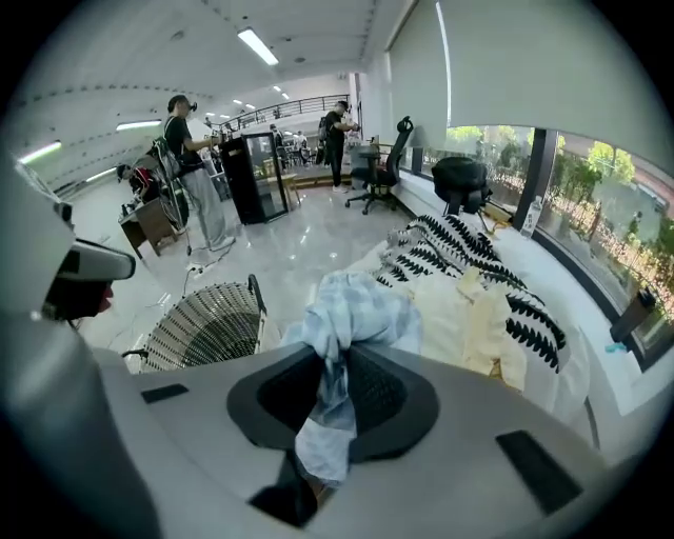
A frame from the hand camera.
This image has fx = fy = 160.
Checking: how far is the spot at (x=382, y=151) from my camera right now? I'd estimate 222.3 cm.
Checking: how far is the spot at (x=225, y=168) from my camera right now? I'd estimate 149.7 cm.
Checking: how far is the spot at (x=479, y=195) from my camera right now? I'd estimate 69.9 cm.
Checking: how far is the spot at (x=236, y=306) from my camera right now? I'd estimate 47.3 cm.
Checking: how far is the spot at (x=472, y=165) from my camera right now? I'd estimate 69.9 cm.
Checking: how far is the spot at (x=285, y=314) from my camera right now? I'd estimate 79.7 cm.
